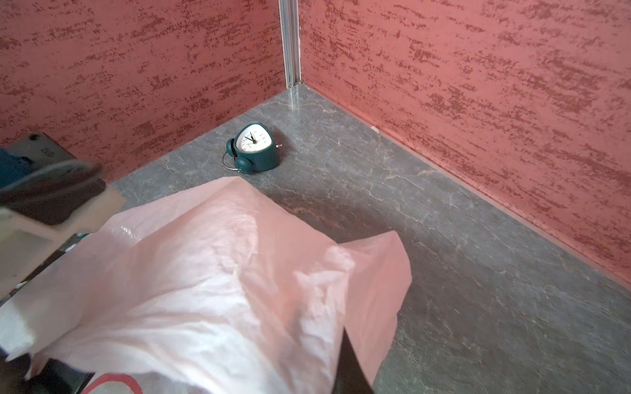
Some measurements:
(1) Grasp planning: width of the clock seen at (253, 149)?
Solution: 4.0 in
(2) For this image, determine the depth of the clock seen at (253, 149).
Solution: 17.4 in
